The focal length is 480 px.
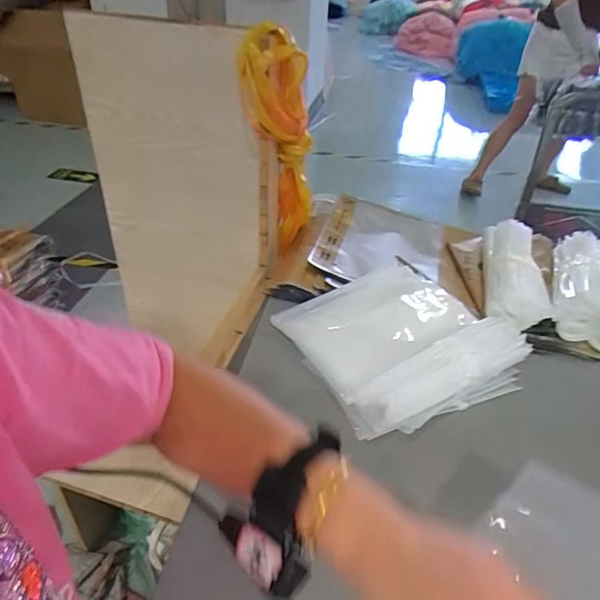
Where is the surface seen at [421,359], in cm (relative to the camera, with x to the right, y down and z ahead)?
(14.8, 7.3, 58.2)

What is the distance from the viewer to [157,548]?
0.899 metres

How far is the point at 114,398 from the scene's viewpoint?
12.04 inches

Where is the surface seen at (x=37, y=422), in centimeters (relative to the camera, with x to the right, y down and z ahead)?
(-14.7, 6.8, 26.7)

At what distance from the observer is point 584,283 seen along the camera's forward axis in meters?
0.681

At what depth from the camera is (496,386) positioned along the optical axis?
0.607m

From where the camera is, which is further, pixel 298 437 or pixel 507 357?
pixel 507 357

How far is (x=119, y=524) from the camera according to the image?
107.0 centimetres

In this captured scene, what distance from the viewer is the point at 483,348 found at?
600 mm

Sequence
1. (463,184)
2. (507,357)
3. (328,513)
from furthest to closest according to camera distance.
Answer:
(463,184) > (507,357) > (328,513)

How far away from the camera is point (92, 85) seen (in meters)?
0.702

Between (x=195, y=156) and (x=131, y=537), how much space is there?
856 mm

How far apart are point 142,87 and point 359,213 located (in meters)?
0.404

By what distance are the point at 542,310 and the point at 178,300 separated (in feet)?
2.099

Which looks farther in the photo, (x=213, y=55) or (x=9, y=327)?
(x=213, y=55)

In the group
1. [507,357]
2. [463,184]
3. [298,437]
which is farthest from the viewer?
[463,184]

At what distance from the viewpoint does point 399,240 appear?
845 mm

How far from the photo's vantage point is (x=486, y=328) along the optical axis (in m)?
0.632

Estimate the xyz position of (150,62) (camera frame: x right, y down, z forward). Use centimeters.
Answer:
(-20.1, -31.8, 63.8)

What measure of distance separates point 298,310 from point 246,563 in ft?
1.298

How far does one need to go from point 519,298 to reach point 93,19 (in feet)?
2.200

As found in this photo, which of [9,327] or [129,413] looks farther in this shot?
[129,413]

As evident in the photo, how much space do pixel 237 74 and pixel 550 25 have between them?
203.8cm
